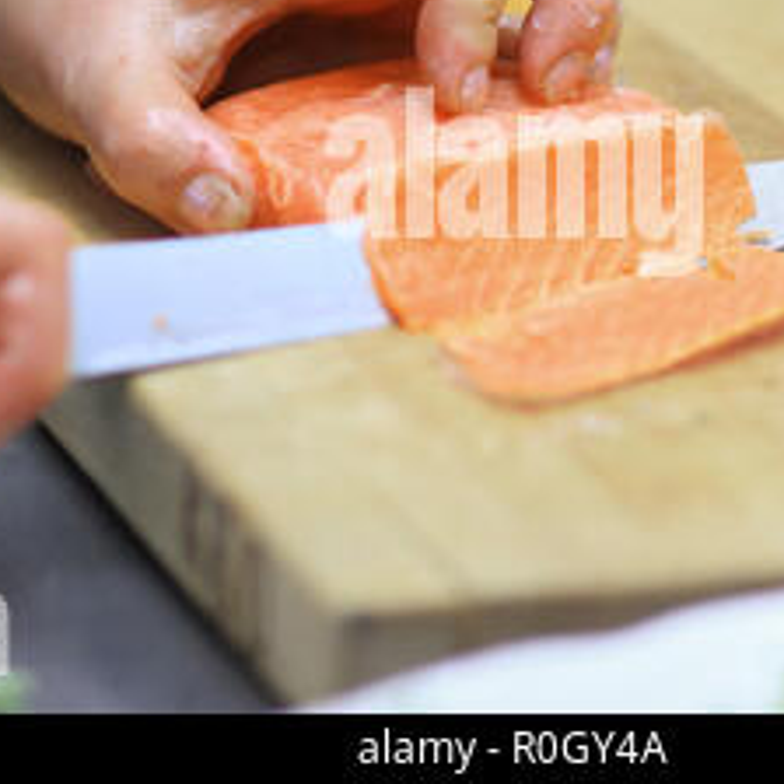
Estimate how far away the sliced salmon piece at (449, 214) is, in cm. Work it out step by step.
Edges: (253, 224), (680, 111)
Real span ≈ 8.5 cm
Apparent span = √((680 - 253)² + (224 - 111)²) = 442 px
Focal length ≈ 3860 px
Depth = focal length · real span / apparent span = 3860 · 8.5 / 442 = 74.2 cm
